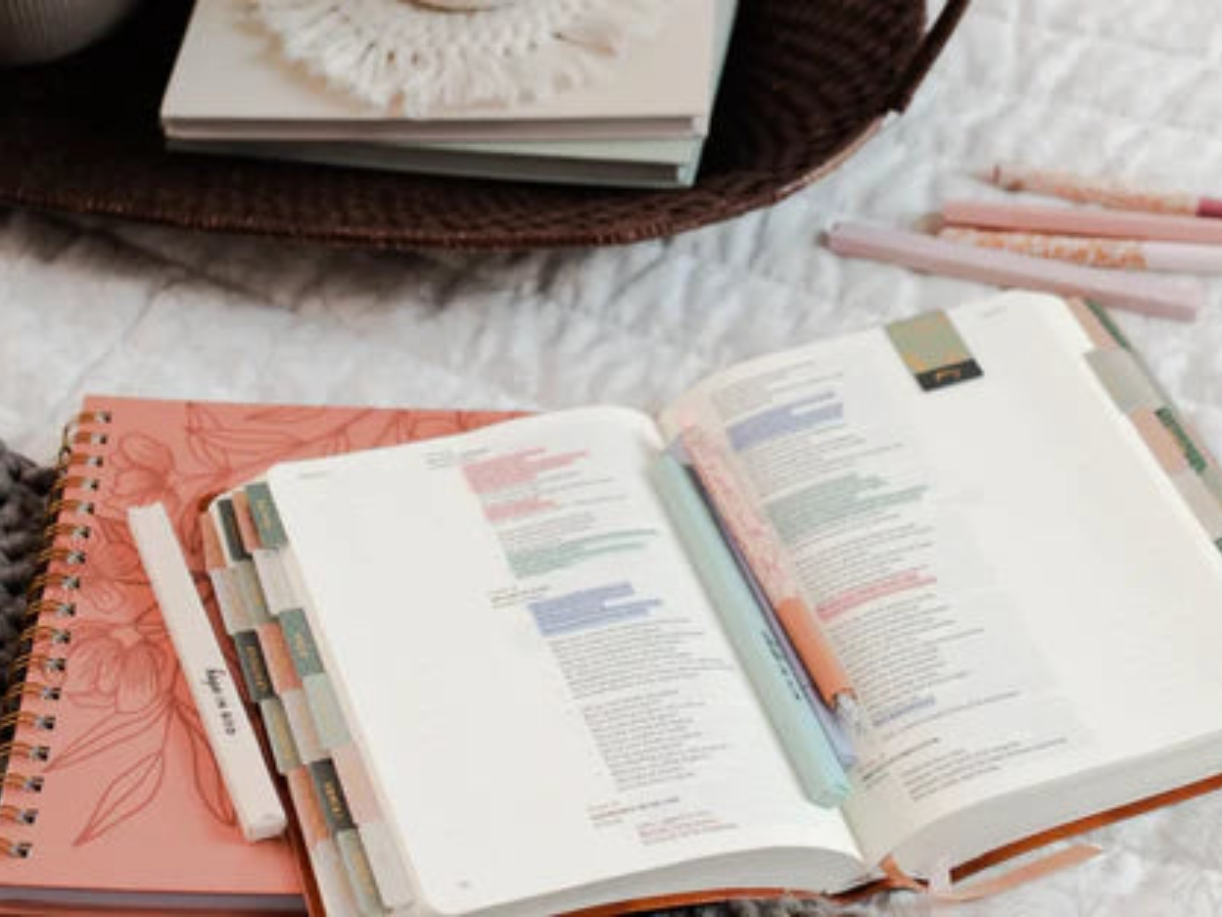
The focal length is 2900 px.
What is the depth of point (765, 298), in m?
1.204
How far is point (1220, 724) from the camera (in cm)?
99.5
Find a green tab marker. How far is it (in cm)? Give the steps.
Pixel: (932, 351)
Opposite edges: (894, 321), (976, 377)
Size in pixels = sqrt((976 - 894)^2 + (377 - 321)^2) = 99 px
True size: about 3.8 cm
Distance = focal length * true size / size in pixels = 2900 * 3.8 / 99 = 111.3 cm
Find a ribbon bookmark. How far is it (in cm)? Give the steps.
Pixel: (994, 883)
Opposite edges: (888, 886), (1100, 850)
Size in pixels = sqrt((1100 - 888)^2 + (886 - 850)^2) = 215 px
True size: about 7.3 cm
Distance = focal length * true size / size in pixels = 2900 * 7.3 / 215 = 98.5 cm
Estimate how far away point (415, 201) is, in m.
1.195
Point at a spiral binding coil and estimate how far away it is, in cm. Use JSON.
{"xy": [42, 642], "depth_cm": 102.6}
